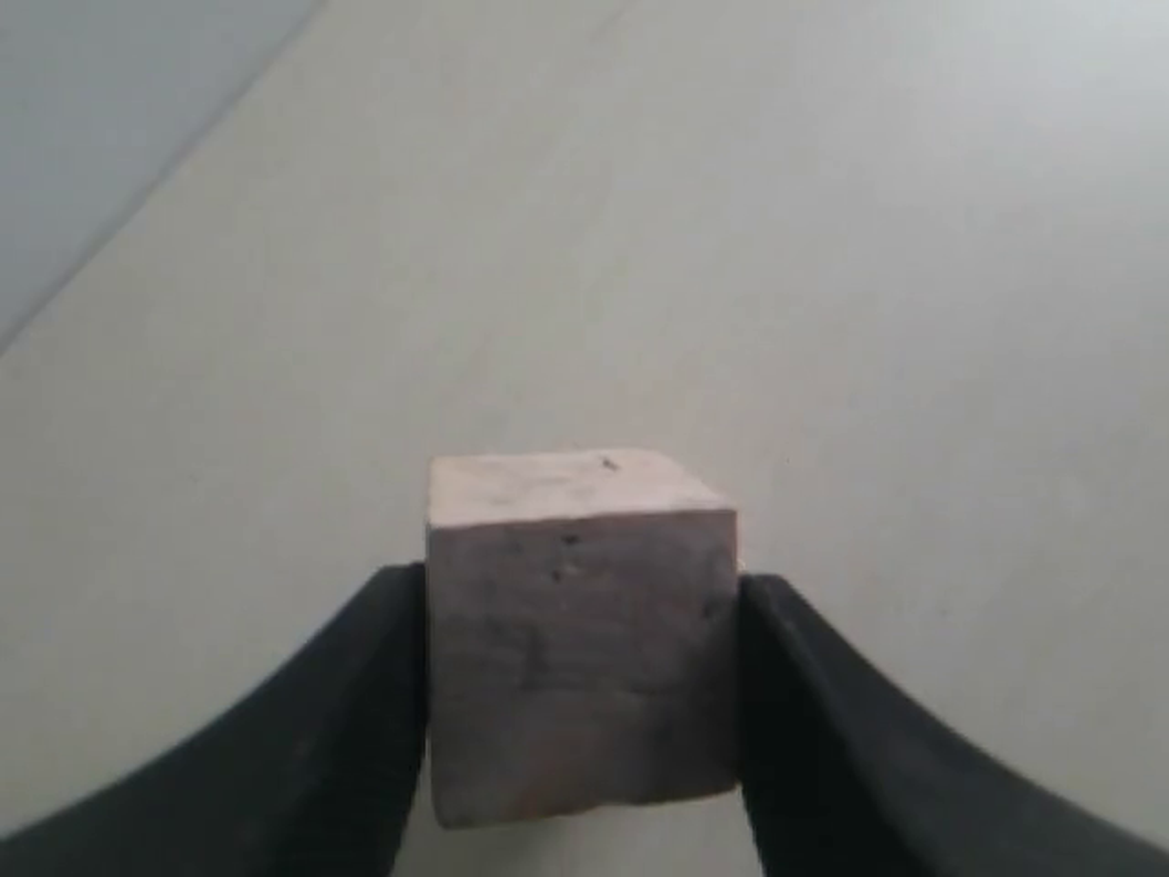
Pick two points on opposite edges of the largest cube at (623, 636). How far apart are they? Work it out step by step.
Physical span: about 3.7 cm
Endpoints: (429, 640), (734, 634)
Apparent span = sqrt((734 - 429)^2 + (640 - 634)^2) = 305 px
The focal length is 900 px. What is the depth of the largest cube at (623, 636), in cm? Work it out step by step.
Distance from the camera = focal length * physical span / apparent span = 900 * 3.7 / 305 = 10.9 cm
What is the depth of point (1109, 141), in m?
0.483
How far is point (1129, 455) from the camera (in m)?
0.436
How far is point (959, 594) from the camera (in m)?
0.420
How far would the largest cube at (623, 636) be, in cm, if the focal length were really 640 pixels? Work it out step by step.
Distance from the camera = focal length * physical span / apparent span = 640 * 3.7 / 305 = 7.8 cm
